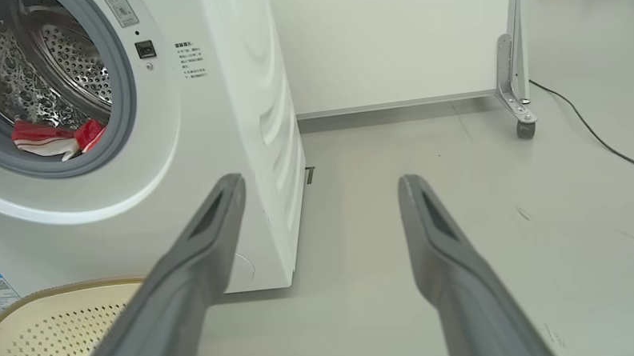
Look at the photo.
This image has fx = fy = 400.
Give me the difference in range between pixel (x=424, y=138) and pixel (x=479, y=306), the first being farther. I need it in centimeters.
96.2
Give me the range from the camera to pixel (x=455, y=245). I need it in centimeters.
8.6
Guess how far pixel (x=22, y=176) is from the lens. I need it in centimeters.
55.9
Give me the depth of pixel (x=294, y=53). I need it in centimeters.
100.2
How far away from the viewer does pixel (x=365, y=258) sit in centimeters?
72.0
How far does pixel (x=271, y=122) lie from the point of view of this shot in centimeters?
65.8
